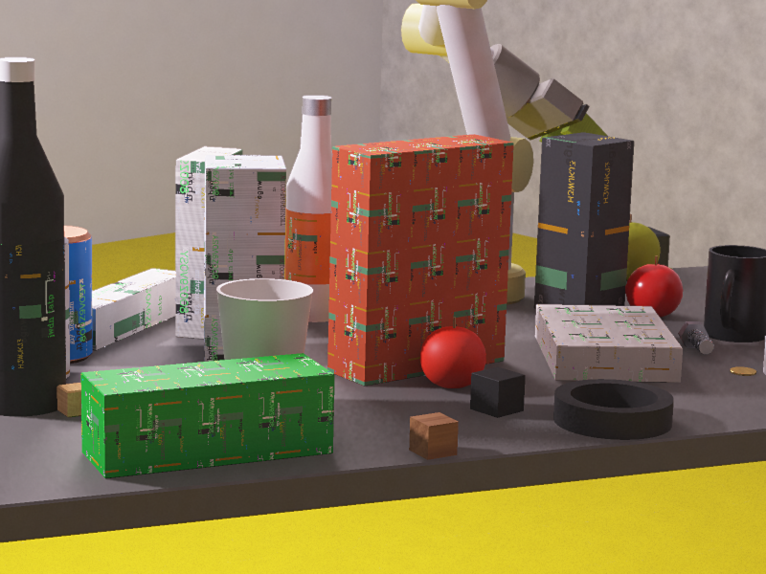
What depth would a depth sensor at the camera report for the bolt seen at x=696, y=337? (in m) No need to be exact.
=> About 1.9 metres
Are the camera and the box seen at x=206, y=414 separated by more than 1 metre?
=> Yes
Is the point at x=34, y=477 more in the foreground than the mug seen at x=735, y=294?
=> Yes
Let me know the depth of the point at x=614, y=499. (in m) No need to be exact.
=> About 3.3 metres
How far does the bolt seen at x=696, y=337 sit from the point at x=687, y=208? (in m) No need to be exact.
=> About 3.3 metres
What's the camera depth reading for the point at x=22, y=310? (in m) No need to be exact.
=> About 1.6 metres
